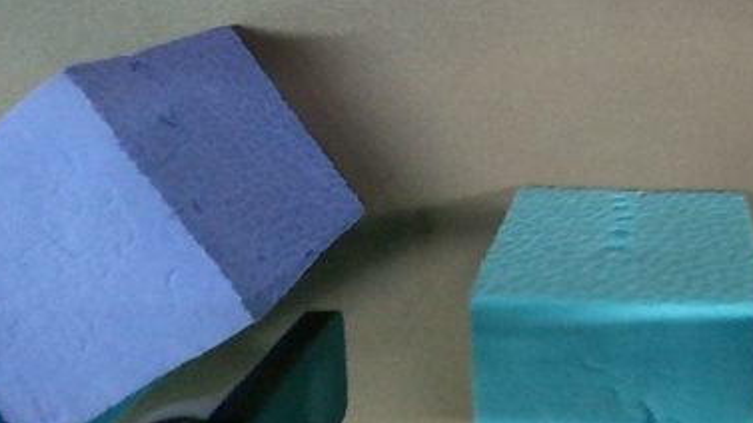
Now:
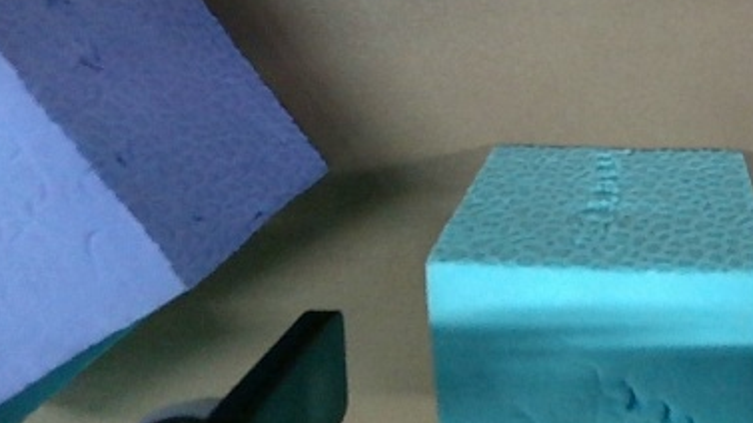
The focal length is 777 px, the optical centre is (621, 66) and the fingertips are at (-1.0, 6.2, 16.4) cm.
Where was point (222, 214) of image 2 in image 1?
[280, 253]
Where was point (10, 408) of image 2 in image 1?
out of view
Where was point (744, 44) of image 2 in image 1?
[746, 90]
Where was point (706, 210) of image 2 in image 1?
[713, 248]
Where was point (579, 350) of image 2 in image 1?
[602, 375]
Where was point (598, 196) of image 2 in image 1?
[616, 235]
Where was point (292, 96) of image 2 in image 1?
[333, 145]
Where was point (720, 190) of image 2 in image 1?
[724, 229]
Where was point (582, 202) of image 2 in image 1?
[602, 241]
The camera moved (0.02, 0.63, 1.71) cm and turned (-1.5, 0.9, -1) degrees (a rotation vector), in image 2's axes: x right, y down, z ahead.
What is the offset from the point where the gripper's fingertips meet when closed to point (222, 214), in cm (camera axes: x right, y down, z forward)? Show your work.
Same point in image 1: (280, 253)
Lens distortion: small
Corrected for the turn = (280, 253) rotated by (1.5, -0.9, 1) degrees = (264, 227)
Disparity in x = 264 - 222 = 42 px
Pixels from centre = 264 - 621 = -357 px
Depth = (focal length × move right - pixels from centre × move ahead) / disparity = (777 × 0.02 - (-357) × 1.71) / 42 = (15.54 - (-610.47)) / 42 = 626.01 / 42 = 14.9 cm
Right of the camera = (x - centre x) × depth / focal length = (222 - 621) × 14.9 / 777 = -7.7 cm
Down from the camera = (y - centre y) × depth / focal length = (214 - 66) × 14.9 / 777 = 2.8 cm
From the fingertips = (right, down, depth) - fingertips = (-7.7, 2.8, 14.9) - (-1.0, 6.2, 16.4) = (-6.7, -3.4, -1.5) cm
Would the fingertips close on that exact spot? no
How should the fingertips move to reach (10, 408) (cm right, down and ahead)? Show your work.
Same point in image 1: out of view, so can't triangulate
Depth ≈ 15.1 cm
Right of the camera = (x - centre x) × depth / focal length = (10 - 621) × 15.1 / 777 = -11.9 cm
Down from the camera = (y - centre y) × depth / focal length = (408 - 66) × 15.1 / 777 = 6.6 cm
From the fingertips = (right, down, depth) - fingertips = (-11.9, 6.6, 15.1) - (-1.0, 6.2, 16.4) = (-10.9, 0.4, -1.3) cm
Would the fingertips close on that exact spot? no
